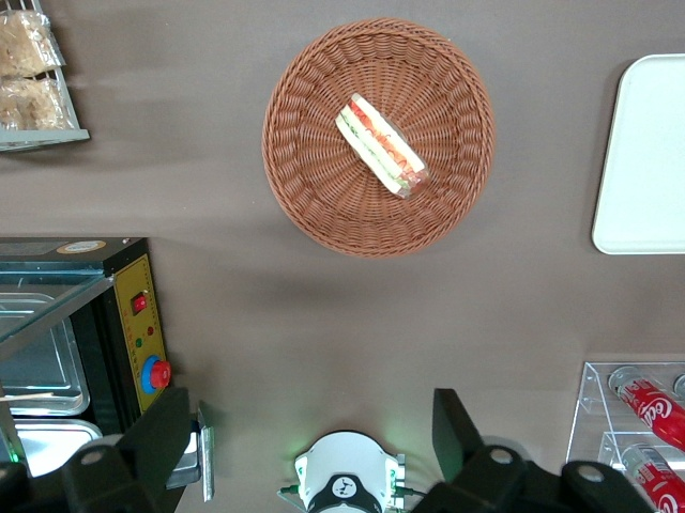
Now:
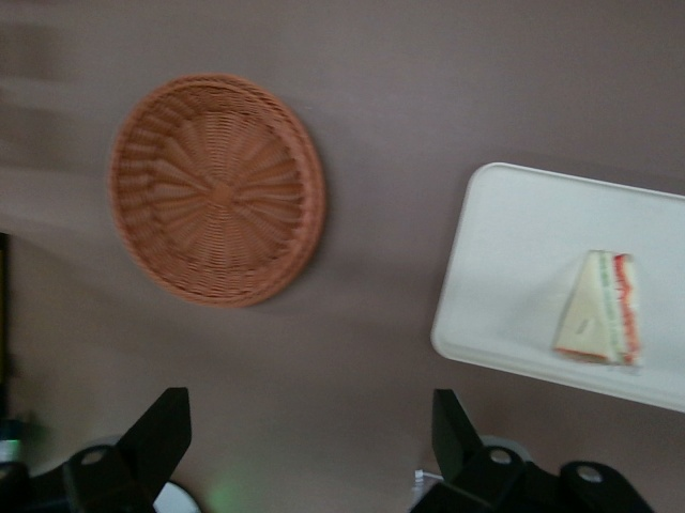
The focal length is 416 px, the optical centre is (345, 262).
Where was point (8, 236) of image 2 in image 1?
[147, 239]
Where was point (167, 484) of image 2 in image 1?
[351, 434]
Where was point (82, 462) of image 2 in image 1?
on the gripper
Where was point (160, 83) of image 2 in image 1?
[286, 45]
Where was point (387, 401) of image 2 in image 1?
[553, 308]
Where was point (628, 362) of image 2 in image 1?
out of view
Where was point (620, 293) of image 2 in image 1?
out of view
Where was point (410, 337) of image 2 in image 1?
[570, 244]
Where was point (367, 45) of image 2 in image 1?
out of view
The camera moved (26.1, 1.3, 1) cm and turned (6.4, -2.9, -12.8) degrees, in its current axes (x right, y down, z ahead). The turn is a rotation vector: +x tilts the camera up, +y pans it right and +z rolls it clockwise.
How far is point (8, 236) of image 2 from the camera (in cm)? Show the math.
In image 1: (147, 239)
Lens distortion: small
With the camera's turn undone = (147, 239) rotated by (-6.4, 2.9, 12.8) degrees = (178, 245)
Parallax in x = 178 − 8 = 170 px
Pixels from centre = 178 − 345 = -167 px
Depth = (focal length × move right − pixels from centre × move ahead) ÷ parallax = (416 × 26.1 − (-167) × 1) ÷ 170 = (10857.6 − (-167)) ÷ 170 = 11024.6 ÷ 170 = 64.9 cm
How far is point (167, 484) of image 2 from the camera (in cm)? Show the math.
In image 1: (351, 434)
Lens distortion: small
With the camera's turn undone = (351, 434) rotated by (-6.4, 2.9, 12.8) degrees = (327, 490)
Parallax in x = 327 − 167 = 160 px
Pixels from centre = 327 − 345 = -18 px
Depth = (focal length × move right − pixels from centre × move ahead) ÷ parallax = (416 × 26.1 − (-18) × 1) ÷ 160 = (10857.6 − (-18)) ÷ 160 = 10875.6 ÷ 160 = 68.0 cm
